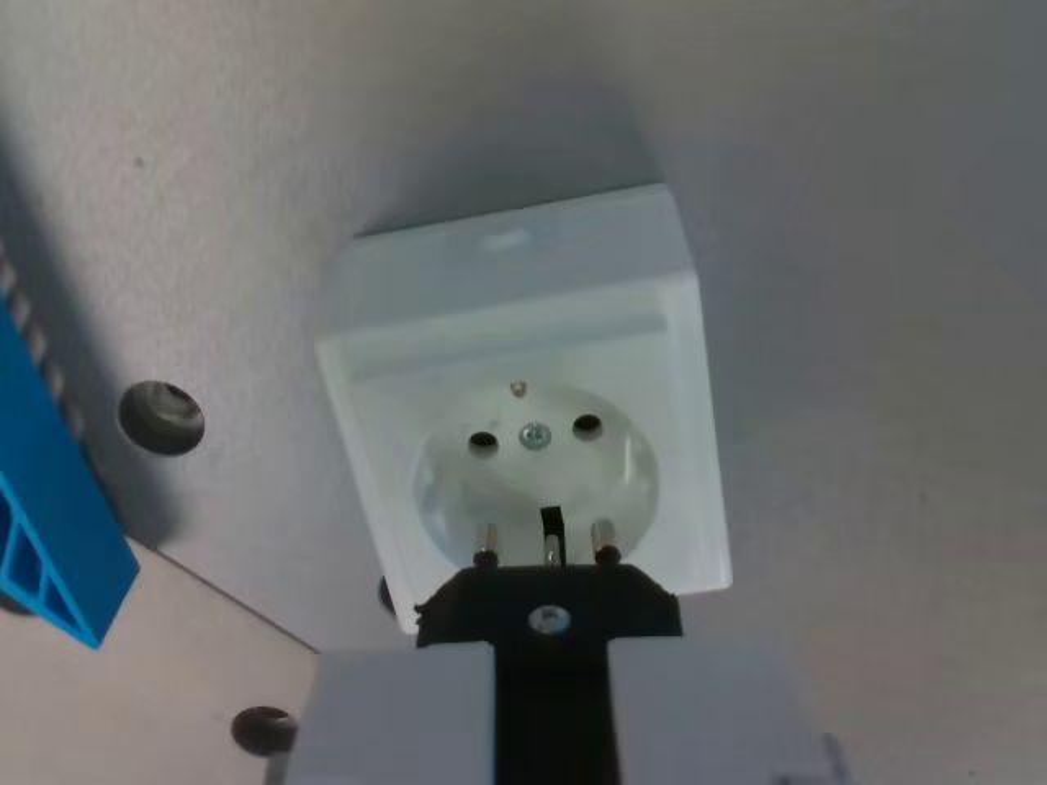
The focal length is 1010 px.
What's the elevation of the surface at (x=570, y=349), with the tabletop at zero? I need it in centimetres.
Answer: 4.9
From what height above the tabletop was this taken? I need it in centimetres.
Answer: 18.7
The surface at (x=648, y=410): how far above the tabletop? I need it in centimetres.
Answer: 5.0
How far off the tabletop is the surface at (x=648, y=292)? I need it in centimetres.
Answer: 4.6
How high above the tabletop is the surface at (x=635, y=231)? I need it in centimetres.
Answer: 2.3
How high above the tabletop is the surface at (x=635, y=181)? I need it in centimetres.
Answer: 0.0
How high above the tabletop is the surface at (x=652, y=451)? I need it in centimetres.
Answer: 4.9
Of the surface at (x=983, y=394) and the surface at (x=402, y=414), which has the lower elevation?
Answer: surface at (x=983, y=394)
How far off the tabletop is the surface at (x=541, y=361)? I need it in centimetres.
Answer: 5.0
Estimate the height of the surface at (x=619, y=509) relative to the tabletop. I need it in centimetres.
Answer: 4.2
